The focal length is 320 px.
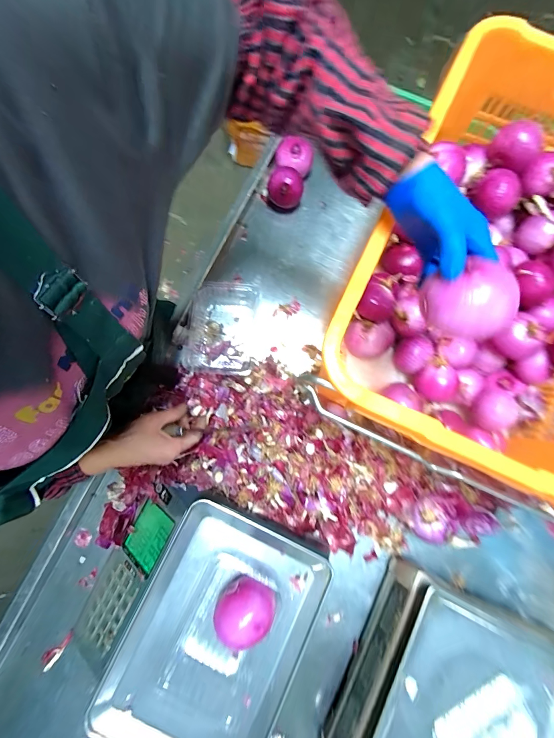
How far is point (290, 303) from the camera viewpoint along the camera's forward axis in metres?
0.646

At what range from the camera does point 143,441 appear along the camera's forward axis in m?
0.443

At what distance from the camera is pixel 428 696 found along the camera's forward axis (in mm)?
458

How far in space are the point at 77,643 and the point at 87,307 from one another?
24.43 inches

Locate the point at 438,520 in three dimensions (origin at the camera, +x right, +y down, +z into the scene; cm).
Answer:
(26.5, 24.9, 53.1)

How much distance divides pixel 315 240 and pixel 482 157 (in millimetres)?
311

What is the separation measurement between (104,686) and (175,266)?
4.287 ft

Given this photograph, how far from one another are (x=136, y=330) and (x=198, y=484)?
32.2cm

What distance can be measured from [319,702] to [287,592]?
29.4 centimetres

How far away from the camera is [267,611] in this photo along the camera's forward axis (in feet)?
1.358

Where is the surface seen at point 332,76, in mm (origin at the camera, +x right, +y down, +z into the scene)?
(50, -267, 296)

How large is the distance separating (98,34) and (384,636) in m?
0.746

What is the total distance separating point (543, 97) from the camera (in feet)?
1.557

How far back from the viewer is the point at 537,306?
542mm

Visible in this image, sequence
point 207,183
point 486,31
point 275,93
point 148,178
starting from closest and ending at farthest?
point 148,178 < point 275,93 < point 486,31 < point 207,183

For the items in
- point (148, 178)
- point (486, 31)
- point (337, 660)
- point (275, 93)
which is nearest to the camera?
point (148, 178)

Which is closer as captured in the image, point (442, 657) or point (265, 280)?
point (442, 657)

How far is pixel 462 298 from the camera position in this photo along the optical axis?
0.298 metres

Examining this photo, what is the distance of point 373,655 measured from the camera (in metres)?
0.513

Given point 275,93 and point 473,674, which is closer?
point 275,93

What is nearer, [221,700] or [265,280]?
[221,700]

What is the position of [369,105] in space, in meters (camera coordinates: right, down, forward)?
(0.085, -0.243, 0.299)

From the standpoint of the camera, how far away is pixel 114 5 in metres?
0.189
